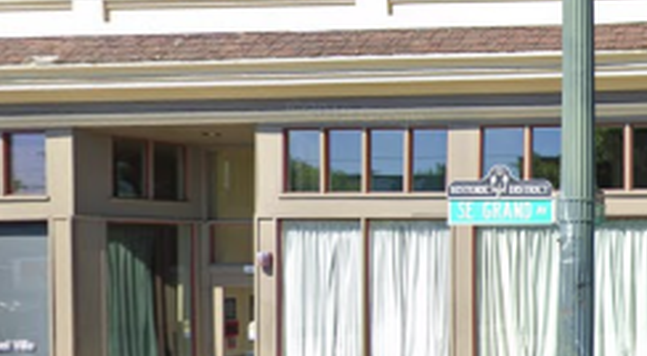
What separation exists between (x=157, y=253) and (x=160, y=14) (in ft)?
9.18

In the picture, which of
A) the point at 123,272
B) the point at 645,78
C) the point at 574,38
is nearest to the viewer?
the point at 574,38

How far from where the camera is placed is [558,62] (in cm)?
806

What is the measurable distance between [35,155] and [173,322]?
251 cm

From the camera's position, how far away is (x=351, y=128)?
894 cm

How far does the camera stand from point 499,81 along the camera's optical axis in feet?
27.3

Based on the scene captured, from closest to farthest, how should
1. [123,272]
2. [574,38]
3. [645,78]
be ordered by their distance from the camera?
[574,38] < [645,78] < [123,272]

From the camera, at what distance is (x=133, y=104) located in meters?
9.21

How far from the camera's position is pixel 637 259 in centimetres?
835

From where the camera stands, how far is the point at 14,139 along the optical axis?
9.48 m

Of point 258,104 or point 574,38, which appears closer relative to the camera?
point 574,38

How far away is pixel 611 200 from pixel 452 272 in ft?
5.80

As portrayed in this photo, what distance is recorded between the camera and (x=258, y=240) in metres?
9.00

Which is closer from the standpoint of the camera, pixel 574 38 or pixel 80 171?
pixel 574 38

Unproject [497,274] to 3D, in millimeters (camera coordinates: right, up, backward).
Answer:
(1822, -1012, -8684)

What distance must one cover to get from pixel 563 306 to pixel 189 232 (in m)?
6.46

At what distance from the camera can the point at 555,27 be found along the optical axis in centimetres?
855

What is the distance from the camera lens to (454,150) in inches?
340

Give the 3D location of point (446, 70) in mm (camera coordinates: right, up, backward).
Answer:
(1239, 1068, -8370)

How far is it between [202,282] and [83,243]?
5.69 feet

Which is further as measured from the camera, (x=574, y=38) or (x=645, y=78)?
(x=645, y=78)

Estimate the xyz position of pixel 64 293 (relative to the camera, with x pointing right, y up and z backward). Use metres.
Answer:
(-2.72, -1.23, -9.19)

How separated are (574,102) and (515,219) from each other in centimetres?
90
